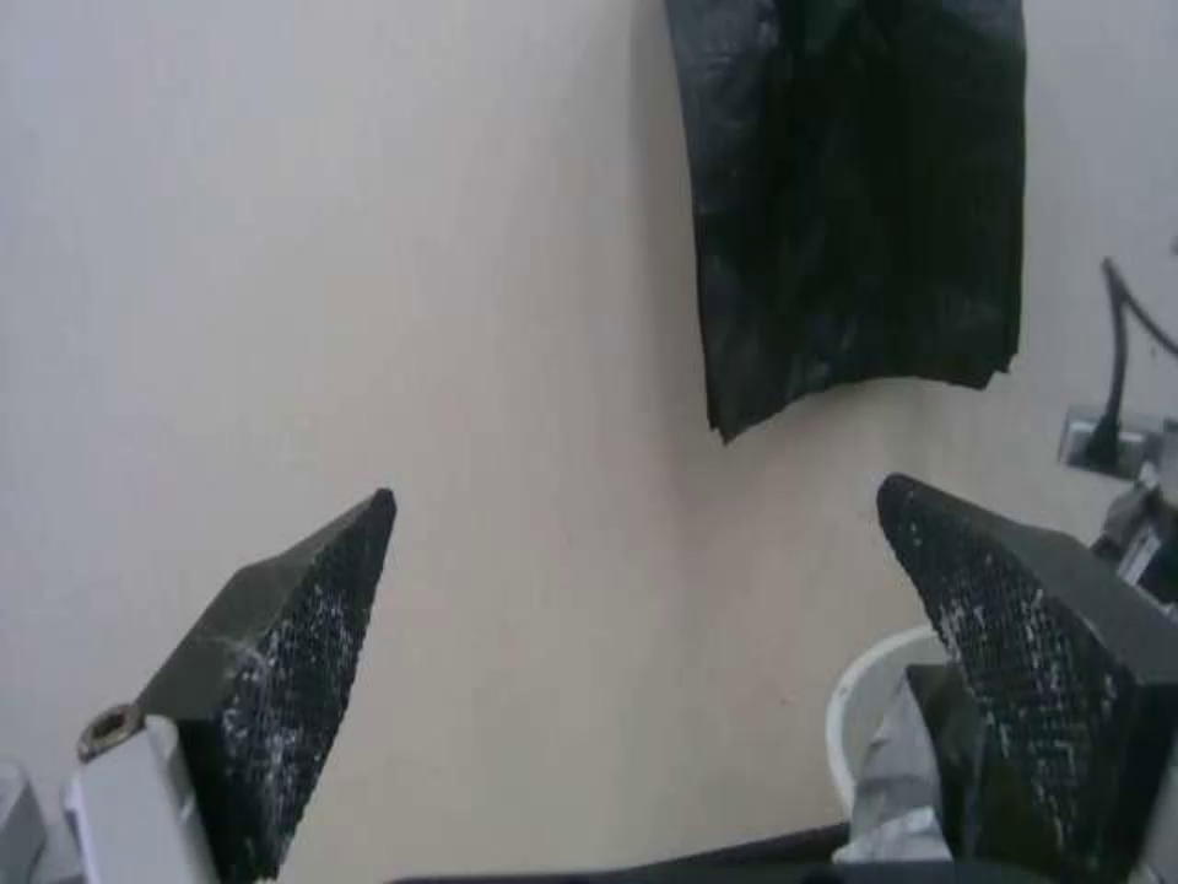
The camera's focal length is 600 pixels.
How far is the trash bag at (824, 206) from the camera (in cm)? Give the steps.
Physical span ≈ 24.4 cm
Opposite edges: (694, 220), (1022, 185)
Span in pixels = √((1022 - 694)² + (220 - 185)²) = 330 px
Depth = focal length × physical span / span in pixels = 600 × 24.4 / 330 = 44.4 cm
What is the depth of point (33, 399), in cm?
43.3
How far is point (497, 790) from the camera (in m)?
0.574
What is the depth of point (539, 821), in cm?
58.7
